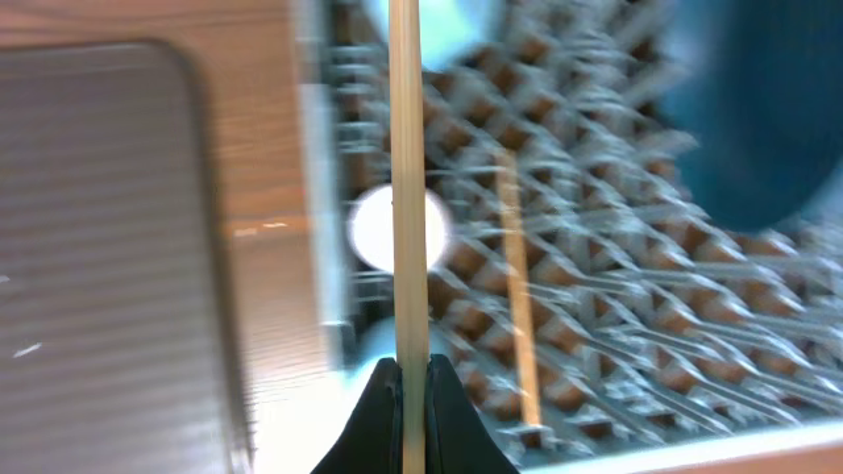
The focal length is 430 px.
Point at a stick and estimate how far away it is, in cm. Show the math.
Position in the image: (507, 173)
Opposite edges: (504, 152), (533, 424)
Span in pixels = sqrt((533 - 504)^2 + (424 - 152)^2) = 274 px
True span: about 24.1 cm
Depth = focal length * true span / span in pixels = 430 * 24.1 / 274 = 37.8 cm
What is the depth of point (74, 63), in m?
0.360
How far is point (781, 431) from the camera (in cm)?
38.4
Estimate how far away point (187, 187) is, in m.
0.365
